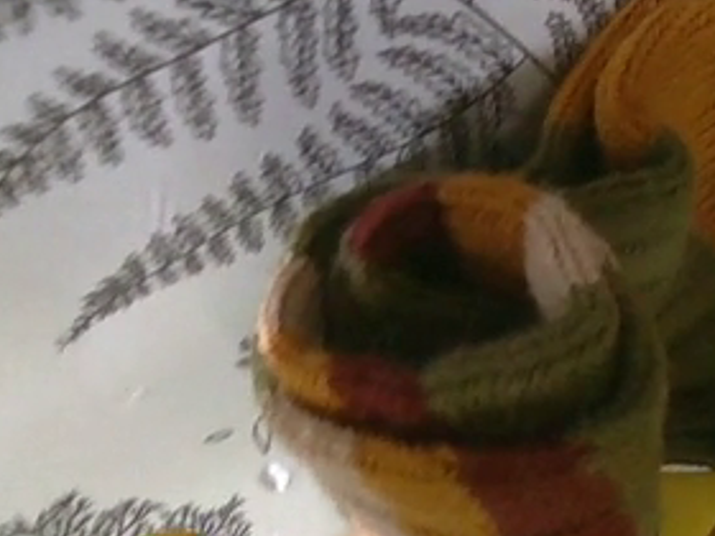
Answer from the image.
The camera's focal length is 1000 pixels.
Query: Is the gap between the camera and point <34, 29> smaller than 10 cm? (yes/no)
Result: Yes
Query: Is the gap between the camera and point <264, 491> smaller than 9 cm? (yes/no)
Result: No
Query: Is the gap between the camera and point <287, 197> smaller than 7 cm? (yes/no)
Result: No
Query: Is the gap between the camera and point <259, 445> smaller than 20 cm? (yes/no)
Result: Yes
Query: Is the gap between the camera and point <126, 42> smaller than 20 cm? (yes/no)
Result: Yes
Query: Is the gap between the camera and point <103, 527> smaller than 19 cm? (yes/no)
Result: Yes
